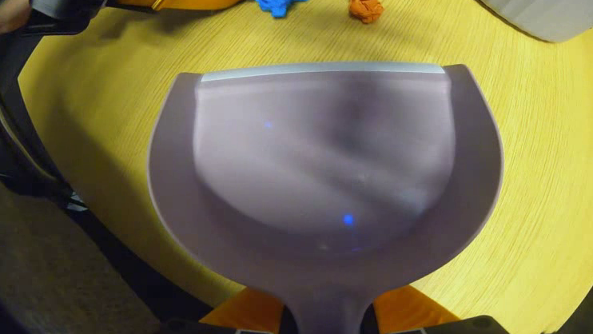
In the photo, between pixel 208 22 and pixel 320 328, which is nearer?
pixel 320 328

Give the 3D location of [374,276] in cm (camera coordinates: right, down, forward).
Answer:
(3.8, 6.4, 11.5)

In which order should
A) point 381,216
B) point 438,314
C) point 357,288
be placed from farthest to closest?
point 381,216, point 357,288, point 438,314

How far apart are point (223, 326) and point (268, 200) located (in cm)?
9.7

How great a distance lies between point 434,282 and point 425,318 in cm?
10.5

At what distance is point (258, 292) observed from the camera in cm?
11.4

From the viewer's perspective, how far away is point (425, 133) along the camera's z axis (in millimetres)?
153

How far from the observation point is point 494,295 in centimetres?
14.9

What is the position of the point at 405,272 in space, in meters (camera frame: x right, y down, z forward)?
(0.053, 0.061, 0.111)

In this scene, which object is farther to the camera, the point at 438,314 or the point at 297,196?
the point at 297,196

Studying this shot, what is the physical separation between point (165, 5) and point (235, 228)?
0.698ft

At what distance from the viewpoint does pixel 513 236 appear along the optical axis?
0.152 metres

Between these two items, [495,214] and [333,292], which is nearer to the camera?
[333,292]

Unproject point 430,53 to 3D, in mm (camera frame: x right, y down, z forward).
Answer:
(110, -109, 173)

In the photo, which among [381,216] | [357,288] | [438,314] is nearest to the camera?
[438,314]

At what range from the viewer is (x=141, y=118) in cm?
20.3

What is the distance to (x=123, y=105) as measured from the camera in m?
0.209

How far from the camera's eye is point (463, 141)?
0.140 m

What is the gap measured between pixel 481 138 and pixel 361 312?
12.9cm

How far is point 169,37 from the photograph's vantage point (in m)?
0.208

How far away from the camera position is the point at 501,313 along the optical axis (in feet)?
0.474

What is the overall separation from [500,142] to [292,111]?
0.134 m

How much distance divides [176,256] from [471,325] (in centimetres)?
21.2
